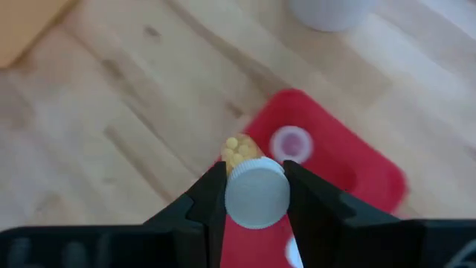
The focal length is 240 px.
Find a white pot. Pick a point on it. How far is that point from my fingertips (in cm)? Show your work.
Where the fingertips would meet: pixel (260, 173), depth ≈ 10.9 cm
White pot: pixel (328, 15), depth ≈ 23.9 cm
Ahead = object depth - fingertip depth = 23.9 - 10.9 = 13.0 cm
Right of the fingertips ≈ 8.0 cm
Down from the fingertips ≈ -13.4 cm
Distance = √(ahead² + right² + down²) = √(13.0² + 8.0² + (-13.4)²) = 20.3 cm
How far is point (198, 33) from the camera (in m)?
0.29
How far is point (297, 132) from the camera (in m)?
0.20
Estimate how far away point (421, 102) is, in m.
0.24
